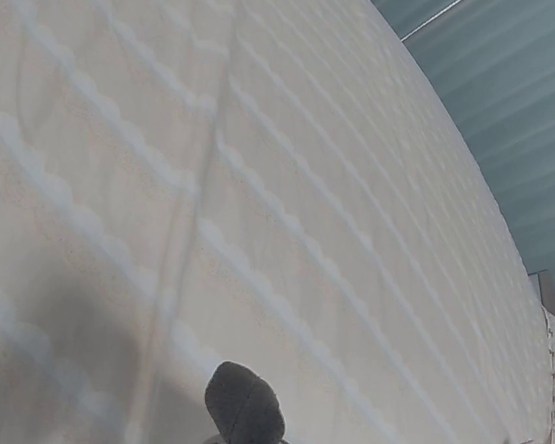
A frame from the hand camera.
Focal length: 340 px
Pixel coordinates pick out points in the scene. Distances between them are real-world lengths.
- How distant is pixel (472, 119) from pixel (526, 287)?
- 68.5 cm
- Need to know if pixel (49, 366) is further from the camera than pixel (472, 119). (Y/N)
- N
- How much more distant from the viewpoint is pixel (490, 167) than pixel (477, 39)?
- 26.2 cm
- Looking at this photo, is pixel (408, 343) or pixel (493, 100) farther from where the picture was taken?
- pixel (493, 100)
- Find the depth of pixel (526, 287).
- 110.2 cm
